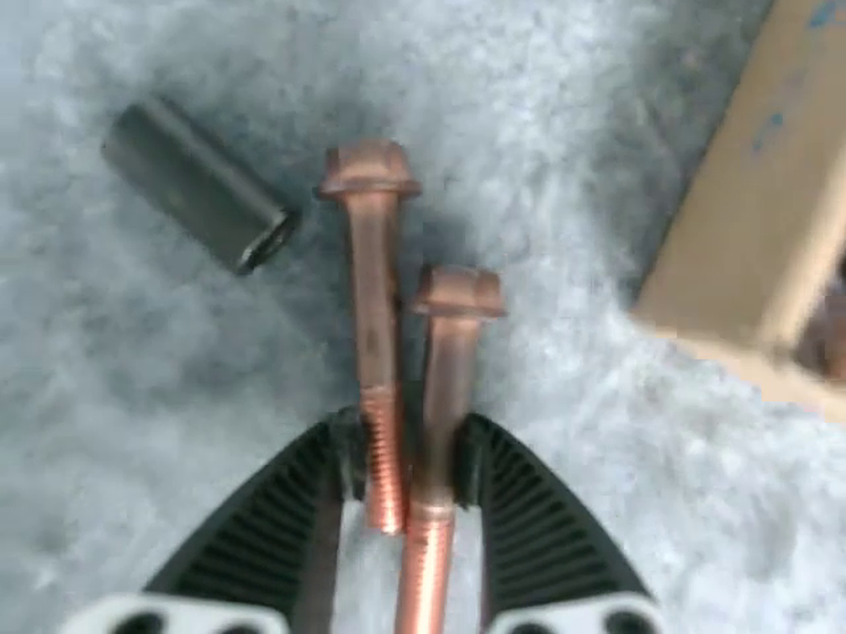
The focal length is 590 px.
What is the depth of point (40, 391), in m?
0.126
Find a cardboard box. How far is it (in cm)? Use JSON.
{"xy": [755, 198], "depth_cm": 9.7}
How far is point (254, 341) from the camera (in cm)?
12.7
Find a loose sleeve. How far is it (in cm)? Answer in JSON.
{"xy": [198, 184], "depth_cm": 11.2}
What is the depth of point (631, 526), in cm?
13.1
